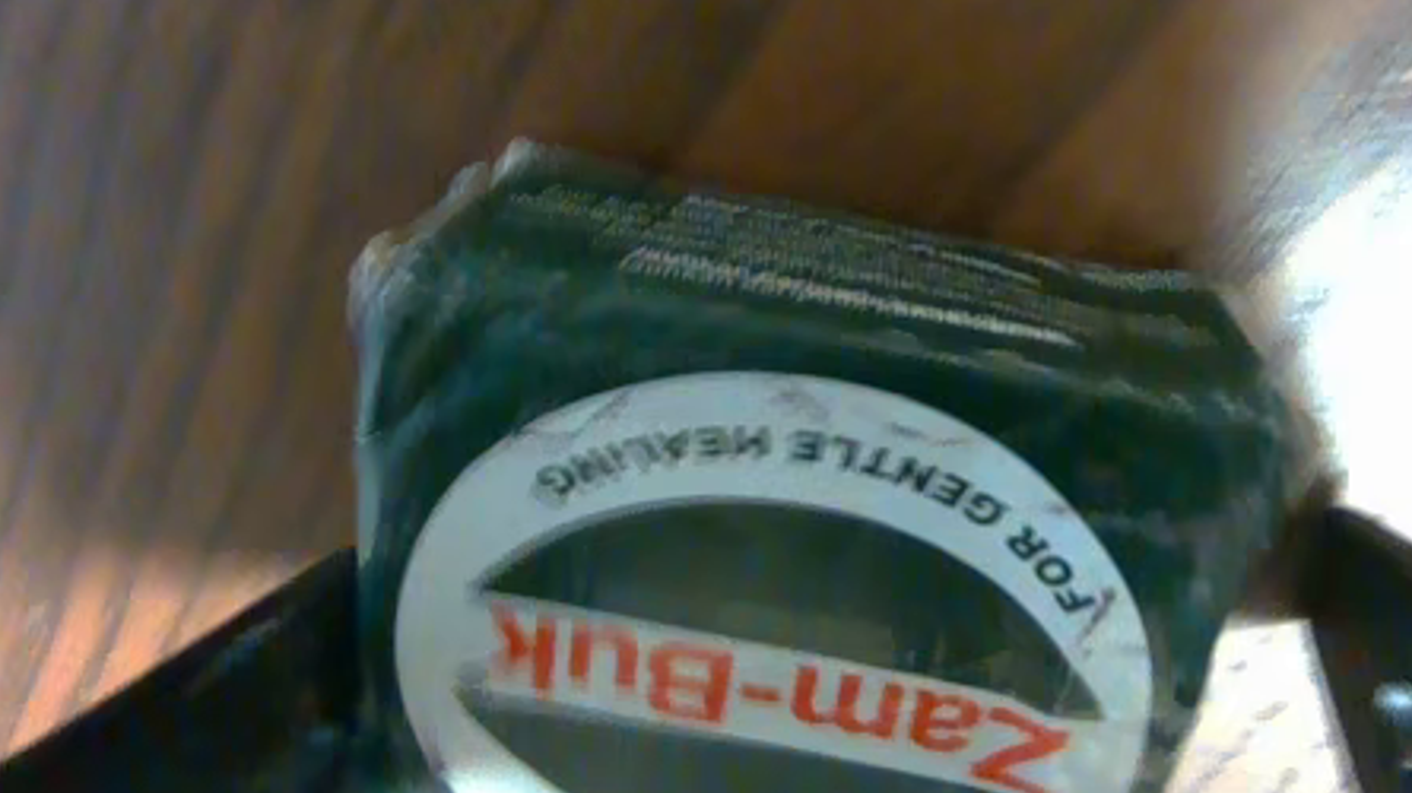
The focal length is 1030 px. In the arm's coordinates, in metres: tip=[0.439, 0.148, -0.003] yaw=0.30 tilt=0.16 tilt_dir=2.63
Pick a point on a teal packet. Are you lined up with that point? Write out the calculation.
Teal packet: at (829, 477)
Where the gripper would land: (829, 630)
Gap right in the picture ≈ 0.003 m
Gap up in the picture ≈ 0.026 m
Picture right, in the arm's axes = (cos(yaw), sin(yaw)) = (cos(0.30), sin(0.30)) = (0.955, 0.296)
Picture up, in the arm's axes = (-sin(yaw), cos(yaw)) = (-0.296, 0.955)
Move = gap right × picture right + gap up × picture up = 0.003 × (0.955, 0.296) + 0.026 × (-0.296, 0.955) = (-0.005, 0.026) m
Goal = tip + move = (0.439, 0.148) + (-0.005, 0.026) = (0.434, 0.174) m
Distance to move = √((-0.005)² + 0.026²) = 0.026 m
Lined up (within 0.02 m)? 0.026 ≥ 0.02, so no
